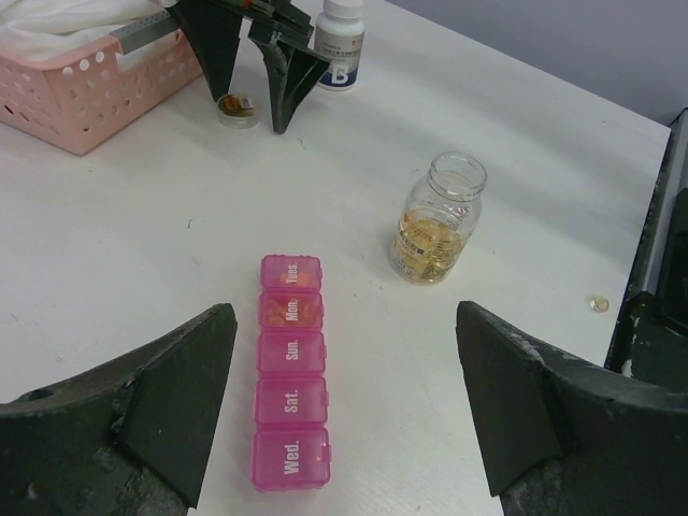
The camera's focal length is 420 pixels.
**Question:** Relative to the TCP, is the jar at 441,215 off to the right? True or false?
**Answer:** true

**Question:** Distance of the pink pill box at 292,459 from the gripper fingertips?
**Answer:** That's about 103 mm.

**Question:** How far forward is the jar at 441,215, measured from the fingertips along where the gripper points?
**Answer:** Something like 109 mm.

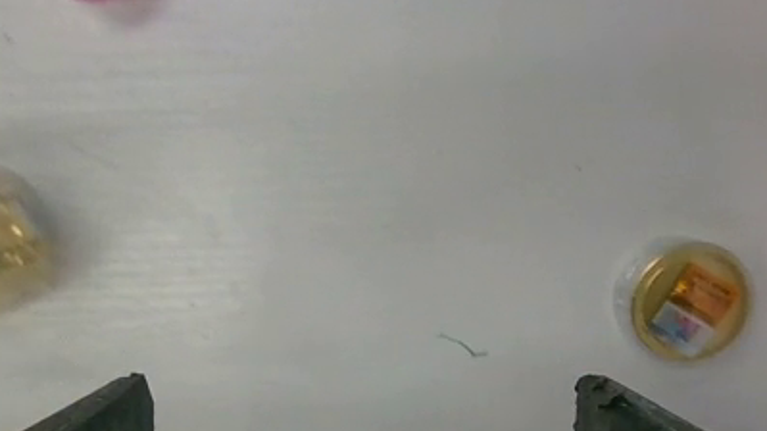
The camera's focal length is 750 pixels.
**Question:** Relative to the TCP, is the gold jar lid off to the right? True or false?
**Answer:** true

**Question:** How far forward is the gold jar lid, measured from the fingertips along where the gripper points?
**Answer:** Something like 63 mm.

